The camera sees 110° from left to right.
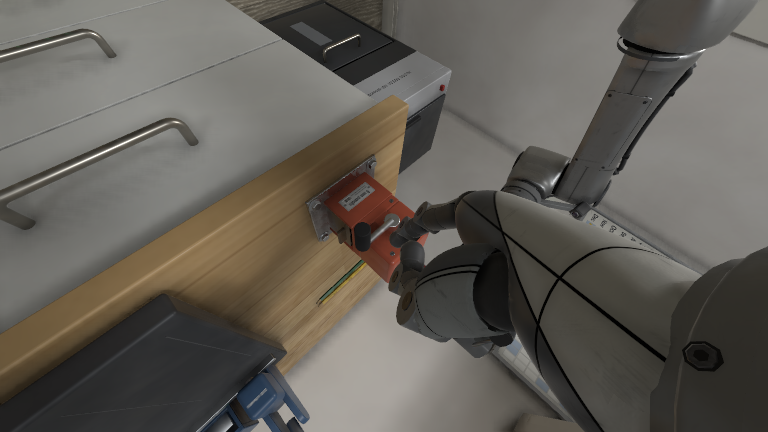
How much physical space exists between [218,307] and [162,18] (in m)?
0.51

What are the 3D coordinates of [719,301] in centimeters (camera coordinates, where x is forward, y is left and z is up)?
(3.9, -4.9, -1.2)

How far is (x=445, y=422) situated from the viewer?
2.384 feet

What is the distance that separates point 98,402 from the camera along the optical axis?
0.715ft

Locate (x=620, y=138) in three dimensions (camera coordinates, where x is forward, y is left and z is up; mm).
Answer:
(351, -306, 100)

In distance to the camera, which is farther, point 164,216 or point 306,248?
point 306,248

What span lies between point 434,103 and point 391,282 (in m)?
0.82

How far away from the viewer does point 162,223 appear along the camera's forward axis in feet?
0.87

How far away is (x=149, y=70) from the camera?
389 mm

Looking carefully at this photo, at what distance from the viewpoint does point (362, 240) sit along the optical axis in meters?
0.26

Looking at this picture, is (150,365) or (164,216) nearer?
(150,365)

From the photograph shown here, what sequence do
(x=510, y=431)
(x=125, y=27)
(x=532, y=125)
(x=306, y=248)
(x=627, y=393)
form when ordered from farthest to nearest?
(x=532, y=125) > (x=510, y=431) > (x=125, y=27) > (x=306, y=248) > (x=627, y=393)

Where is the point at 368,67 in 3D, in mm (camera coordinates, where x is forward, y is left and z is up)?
(816, 47, 447)

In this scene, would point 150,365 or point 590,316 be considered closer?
point 590,316

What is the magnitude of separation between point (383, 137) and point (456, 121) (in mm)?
1145

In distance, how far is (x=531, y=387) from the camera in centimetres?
76.3

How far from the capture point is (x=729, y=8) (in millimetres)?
227

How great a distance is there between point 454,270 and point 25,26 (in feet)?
2.47

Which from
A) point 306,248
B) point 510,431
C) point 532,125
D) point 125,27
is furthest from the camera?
point 532,125

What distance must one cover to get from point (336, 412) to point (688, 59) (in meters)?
0.92

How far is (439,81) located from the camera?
820mm

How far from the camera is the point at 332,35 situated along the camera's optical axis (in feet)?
2.94

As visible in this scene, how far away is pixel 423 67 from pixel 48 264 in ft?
2.89
